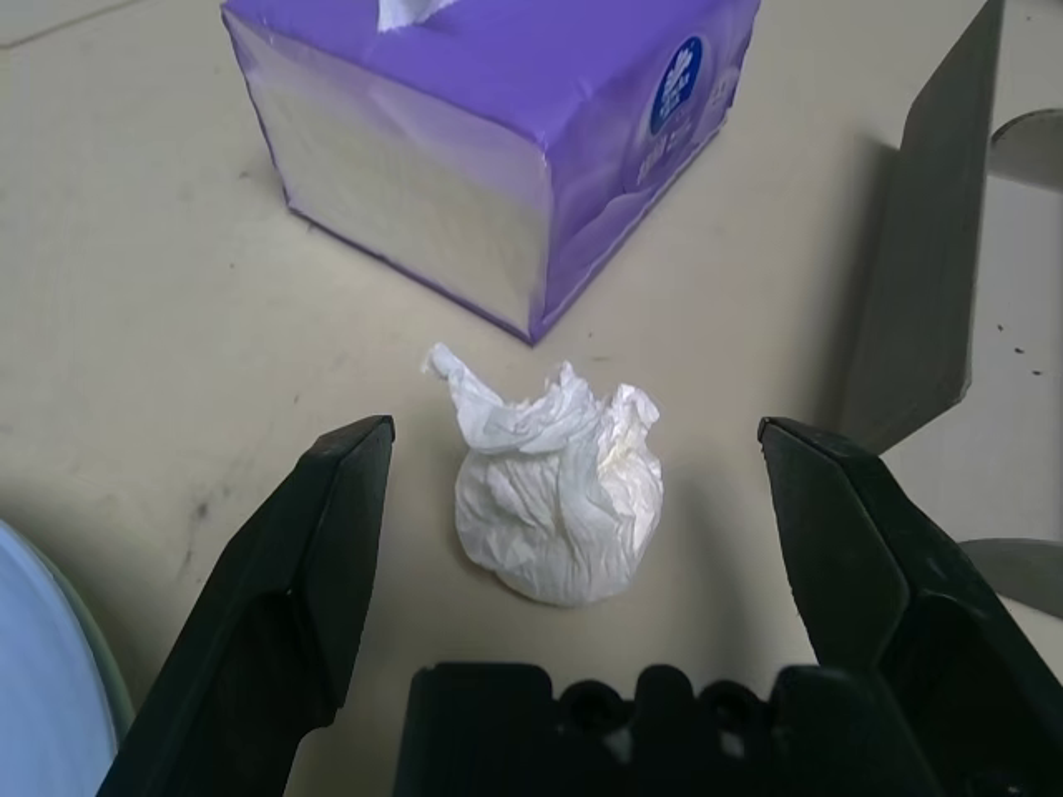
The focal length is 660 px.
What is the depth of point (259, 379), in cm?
17.3
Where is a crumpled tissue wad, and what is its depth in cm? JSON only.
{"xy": [562, 493], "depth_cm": 12.0}
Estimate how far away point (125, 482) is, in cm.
15.6
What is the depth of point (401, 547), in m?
0.15
